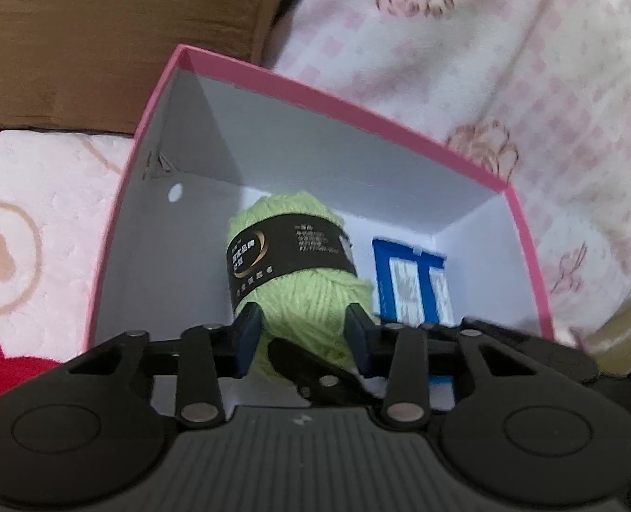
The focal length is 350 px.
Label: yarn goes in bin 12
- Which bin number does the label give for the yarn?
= The label says bin 12.
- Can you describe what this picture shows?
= A black gripper reaches over a pink-rimmed white box holding a light green ball of yarn and a blue and white packet, with patterned fabric around it.
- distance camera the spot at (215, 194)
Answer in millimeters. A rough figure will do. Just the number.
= 251
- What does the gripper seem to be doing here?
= Picking up or placing yarn
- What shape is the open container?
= Rectangular
